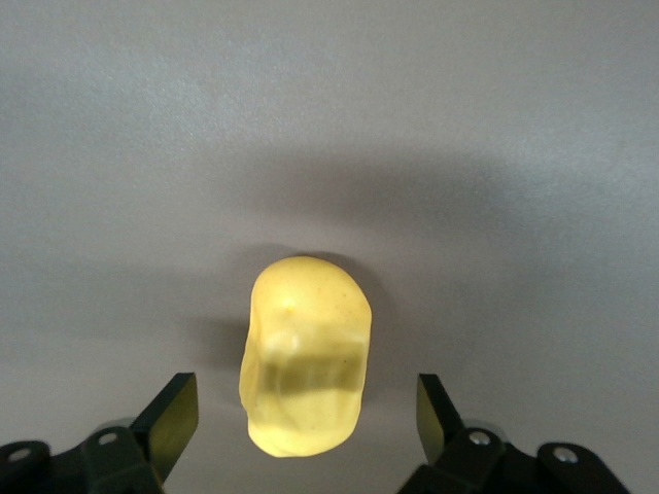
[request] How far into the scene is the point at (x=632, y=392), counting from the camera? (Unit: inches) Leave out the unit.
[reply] 8.1
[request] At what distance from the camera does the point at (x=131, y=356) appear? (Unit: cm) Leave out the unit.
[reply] 19.6
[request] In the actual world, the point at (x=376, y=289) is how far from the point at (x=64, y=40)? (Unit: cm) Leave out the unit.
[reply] 16.7
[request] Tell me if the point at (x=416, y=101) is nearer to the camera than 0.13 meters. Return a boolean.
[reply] false
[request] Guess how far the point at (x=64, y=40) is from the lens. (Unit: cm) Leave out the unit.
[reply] 15.9
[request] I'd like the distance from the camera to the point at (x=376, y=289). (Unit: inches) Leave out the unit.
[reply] 7.4
